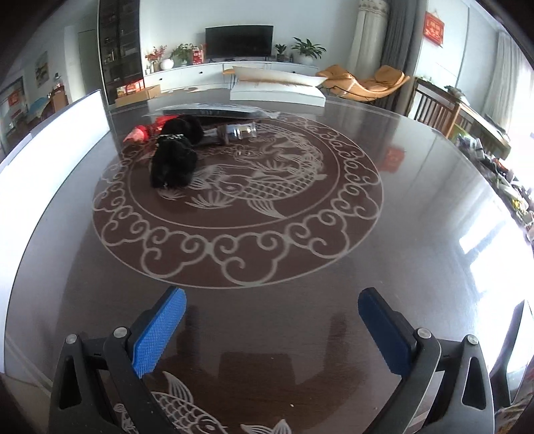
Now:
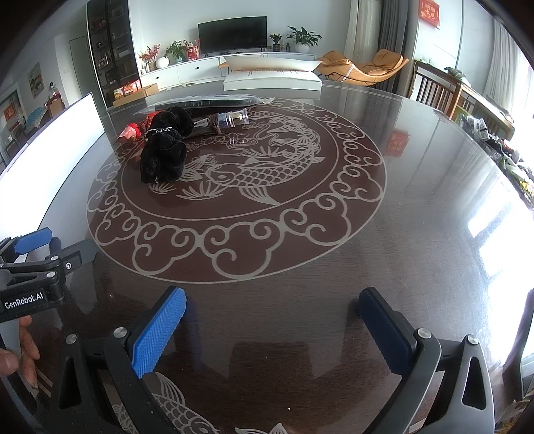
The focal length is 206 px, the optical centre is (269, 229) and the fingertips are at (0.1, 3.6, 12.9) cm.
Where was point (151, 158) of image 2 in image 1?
[162, 164]
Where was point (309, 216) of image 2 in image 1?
[312, 230]
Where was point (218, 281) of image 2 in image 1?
[228, 286]
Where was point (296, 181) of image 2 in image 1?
[300, 197]
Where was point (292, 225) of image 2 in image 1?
[296, 238]
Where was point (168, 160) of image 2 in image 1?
[180, 168]
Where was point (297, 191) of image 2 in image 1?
[301, 206]
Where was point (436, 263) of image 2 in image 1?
[425, 278]
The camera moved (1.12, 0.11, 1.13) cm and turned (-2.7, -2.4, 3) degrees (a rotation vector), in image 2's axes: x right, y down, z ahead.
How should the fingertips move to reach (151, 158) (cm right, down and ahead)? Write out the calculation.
Match in image 1: (162, 164)
Lens distortion: too large to triangulate
Depth ≈ 15.7 cm
Right of the camera ≈ -10.7 cm
Down from the camera ≈ -6.5 cm
From the fingertips = (right, down, depth) - fingertips = (-10.7, -6.5, 15.7) - (0.1, 3.6, 12.9) = (-10.8, -10.1, 2.8) cm
Between the fingers? no
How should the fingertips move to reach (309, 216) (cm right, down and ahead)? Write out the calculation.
Match in image 1: (312, 230)
Lens distortion: small
With the camera's turn undone = (312, 230) rotated by (2.7, 2.4, -3) degrees = (321, 218)
Parallax in x = 321 - 309 = 12 px
Pixels from centre = 321 - 269 = 52 px
Depth = (focal length × move right - pixels from centre × move ahead) / parallax = (206 × 1.12 - 52 × 1.13) / 12 = (230.72 - 58.76) / 12 = 171.96 / 12 = 14.3 cm
Right of the camera = (x - centre x) × depth / focal length = (309 - 269) × 14.3 / 206 = 2.8 cm
Down from the camera = (y - centre y) × depth / focal length = (216 - 229) × 14.3 / 206 = -0.9 cm
From the fingertips = (right, down, depth) - fingertips = (2.8, -0.9, 14.3) - (0.1, 3.6, 12.9) = (2.7, -4.5, 1.4) cm
Between the fingers? no
